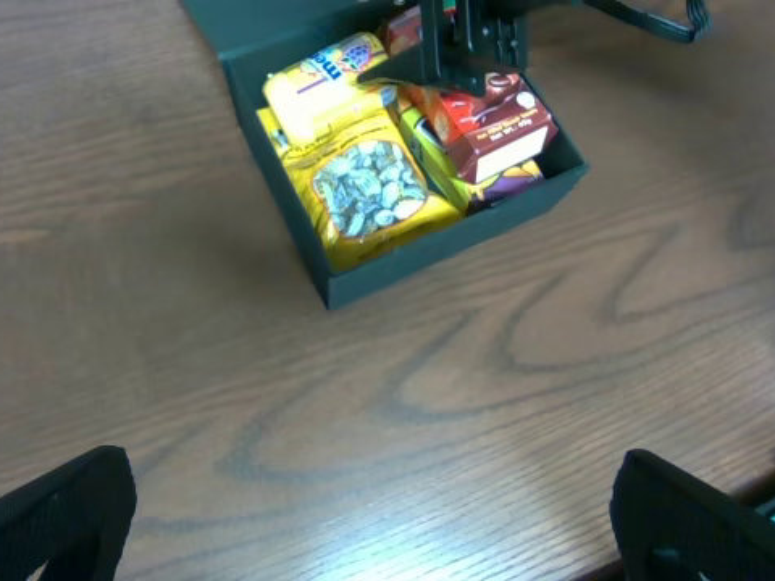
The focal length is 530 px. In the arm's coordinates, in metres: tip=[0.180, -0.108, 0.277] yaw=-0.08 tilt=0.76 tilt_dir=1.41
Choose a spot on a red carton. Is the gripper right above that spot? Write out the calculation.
Red carton: at (496, 129)
Spot straight below the gripper: (333, 460)
Error right in the picture ≈ 0.098 m
Error up in the picture ≈ 0.209 m
Picture right, in the arm's axes = (cos(yaw), sin(yaw)) = (cos(-0.08), sin(-0.08)) = (0.997, -0.080)
Picture up, in the arm's axes = (-sin(yaw), cos(yaw)) = (0.080, 0.997)
Move = error right × picture right + error up × picture up = 0.098 × (0.997, -0.080) + 0.209 × (0.080, 0.997) = (0.114, 0.201) m
Target = tip + move = (0.180, -0.108) + (0.114, 0.201) = (0.294, 0.093) m
Distance to move = √(0.114² + 0.201²) = 0.231 m
Lined up (within 0.02 m)? 0.231 ≥ 0.02, so no
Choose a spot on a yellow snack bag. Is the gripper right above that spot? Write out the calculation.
Yellow snack bag: at (373, 208)
Spot straight below the gripper: (333, 460)
Error right in the picture ≈ 0.023 m
Error up in the picture ≈ 0.179 m
Picture right, in the arm's axes = (cos(yaw), sin(yaw)) = (cos(-0.08), sin(-0.08)) = (0.997, -0.080)
Picture up, in the arm's axes = (-sin(yaw), cos(yaw)) = (0.080, 0.997)
Move = error right × picture right + error up × picture up = 0.023 × (0.997, -0.080) + 0.179 × (0.080, 0.997) = (0.037, 0.177) m
Target = tip + move = (0.180, -0.108) + (0.037, 0.177) = (0.217, 0.069) m
Distance to move = √(0.037² + 0.177²) = 0.181 m
Lined up (within 0.02 m)? 0.181 ≥ 0.02, so no
